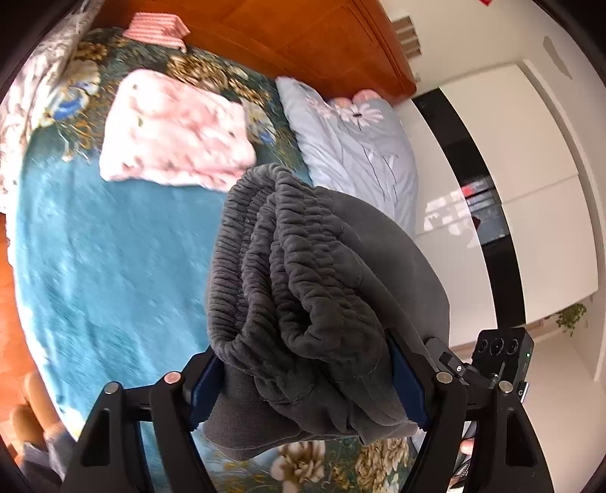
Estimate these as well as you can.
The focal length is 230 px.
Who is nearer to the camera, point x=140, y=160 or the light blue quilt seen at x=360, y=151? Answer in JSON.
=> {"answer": "point x=140, y=160"}
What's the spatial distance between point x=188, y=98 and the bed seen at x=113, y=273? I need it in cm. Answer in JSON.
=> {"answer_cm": 33.0}
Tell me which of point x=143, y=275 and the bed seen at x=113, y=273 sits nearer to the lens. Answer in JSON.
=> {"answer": "bed seen at x=113, y=273"}
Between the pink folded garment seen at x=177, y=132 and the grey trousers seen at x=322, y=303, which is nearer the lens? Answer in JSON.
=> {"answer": "grey trousers"}
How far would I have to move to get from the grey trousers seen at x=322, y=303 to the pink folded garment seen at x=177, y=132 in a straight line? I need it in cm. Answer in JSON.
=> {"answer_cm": 36.9}
